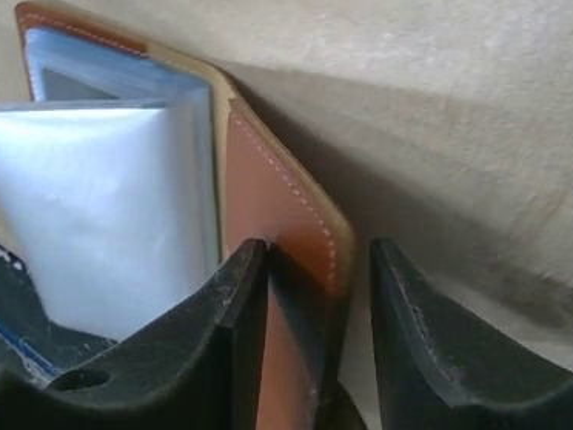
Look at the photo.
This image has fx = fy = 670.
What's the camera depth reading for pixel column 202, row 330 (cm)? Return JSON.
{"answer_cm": 9.3}
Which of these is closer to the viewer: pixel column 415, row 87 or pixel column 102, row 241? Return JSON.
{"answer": "pixel column 415, row 87"}
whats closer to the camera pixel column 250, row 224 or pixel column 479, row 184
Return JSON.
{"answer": "pixel column 479, row 184"}
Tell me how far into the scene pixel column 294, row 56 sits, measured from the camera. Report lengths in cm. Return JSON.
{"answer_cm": 15.2}
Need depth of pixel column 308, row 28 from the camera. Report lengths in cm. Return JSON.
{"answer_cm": 14.6}
